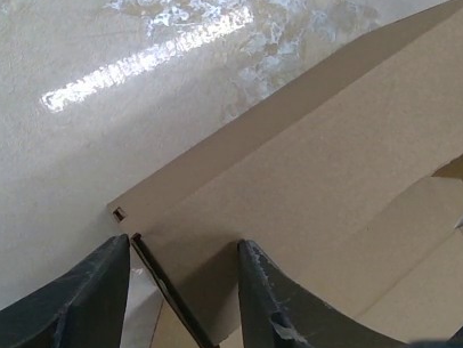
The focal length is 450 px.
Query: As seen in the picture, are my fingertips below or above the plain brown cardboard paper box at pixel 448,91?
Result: below
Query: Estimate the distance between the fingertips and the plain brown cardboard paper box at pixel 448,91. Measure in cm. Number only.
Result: 11.8
